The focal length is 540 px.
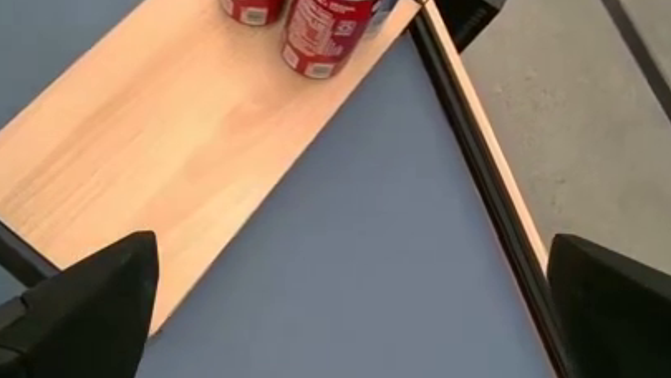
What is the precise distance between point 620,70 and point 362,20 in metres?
1.64

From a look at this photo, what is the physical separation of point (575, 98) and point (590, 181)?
0.27 meters

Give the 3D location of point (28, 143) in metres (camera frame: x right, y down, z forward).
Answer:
(-0.239, -0.036, 0.404)

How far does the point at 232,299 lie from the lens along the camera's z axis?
17.78 inches

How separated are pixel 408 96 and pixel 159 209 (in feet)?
0.91

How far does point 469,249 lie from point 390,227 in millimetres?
81

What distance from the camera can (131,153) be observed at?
423 mm

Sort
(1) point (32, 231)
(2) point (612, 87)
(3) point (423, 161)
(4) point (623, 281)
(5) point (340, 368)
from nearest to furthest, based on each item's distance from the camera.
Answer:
1. (4) point (623, 281)
2. (1) point (32, 231)
3. (5) point (340, 368)
4. (3) point (423, 161)
5. (2) point (612, 87)

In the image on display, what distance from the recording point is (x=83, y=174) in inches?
16.06

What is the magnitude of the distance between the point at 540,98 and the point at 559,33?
267 mm

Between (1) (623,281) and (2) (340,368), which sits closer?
(1) (623,281)

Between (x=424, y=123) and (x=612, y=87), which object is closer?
(x=424, y=123)

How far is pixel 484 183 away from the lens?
53.7cm

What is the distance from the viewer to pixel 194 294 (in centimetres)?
44.4

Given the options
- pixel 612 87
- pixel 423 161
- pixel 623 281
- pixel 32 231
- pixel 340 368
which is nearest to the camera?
pixel 623 281

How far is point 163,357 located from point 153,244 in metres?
0.36

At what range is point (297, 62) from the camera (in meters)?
0.47

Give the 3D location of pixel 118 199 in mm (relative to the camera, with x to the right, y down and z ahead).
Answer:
(-169, 8, 409)

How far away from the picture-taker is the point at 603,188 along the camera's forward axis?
1.59m

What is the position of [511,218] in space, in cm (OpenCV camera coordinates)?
(16.9, 2.8, 52.7)

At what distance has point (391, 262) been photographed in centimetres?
49.6

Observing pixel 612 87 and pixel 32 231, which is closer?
pixel 32 231

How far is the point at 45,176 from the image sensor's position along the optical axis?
0.40 metres
